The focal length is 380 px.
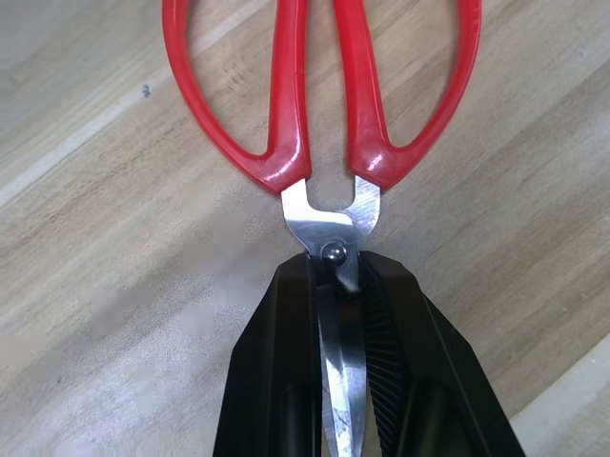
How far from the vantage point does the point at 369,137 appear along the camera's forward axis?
0.100 m

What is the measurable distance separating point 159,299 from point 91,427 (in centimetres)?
3.9

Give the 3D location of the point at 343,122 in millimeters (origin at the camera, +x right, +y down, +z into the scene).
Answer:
(11, -31, 106)

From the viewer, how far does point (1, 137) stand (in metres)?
0.110

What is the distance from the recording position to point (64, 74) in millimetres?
113

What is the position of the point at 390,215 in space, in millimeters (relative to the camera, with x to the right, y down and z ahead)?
(23, -4, 104)

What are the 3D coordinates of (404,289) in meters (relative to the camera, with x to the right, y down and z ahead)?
(0.020, 0.012, 0.076)

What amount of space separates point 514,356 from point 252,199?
82mm

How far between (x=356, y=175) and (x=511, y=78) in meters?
0.054

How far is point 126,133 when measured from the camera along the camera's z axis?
0.110 meters

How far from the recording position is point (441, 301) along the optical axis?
10.1 cm

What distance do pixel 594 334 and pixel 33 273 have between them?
0.508ft

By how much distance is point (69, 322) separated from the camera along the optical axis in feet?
0.343

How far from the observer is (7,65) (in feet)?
0.368

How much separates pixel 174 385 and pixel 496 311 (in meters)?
0.089

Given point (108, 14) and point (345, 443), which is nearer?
point (345, 443)

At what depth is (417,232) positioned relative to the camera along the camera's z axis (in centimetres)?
10.3

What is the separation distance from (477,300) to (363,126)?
0.184 feet

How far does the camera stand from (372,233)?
0.338 feet
